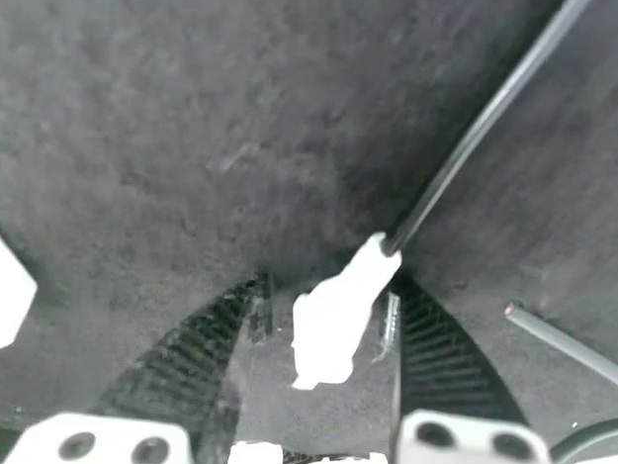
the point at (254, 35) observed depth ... 6.6 centimetres.
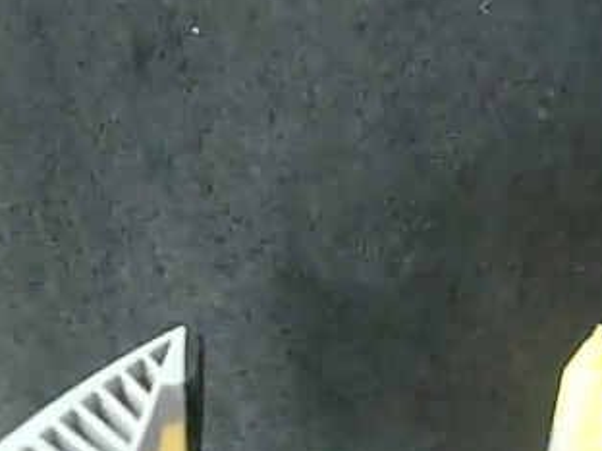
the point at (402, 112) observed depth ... 16.2 centimetres.
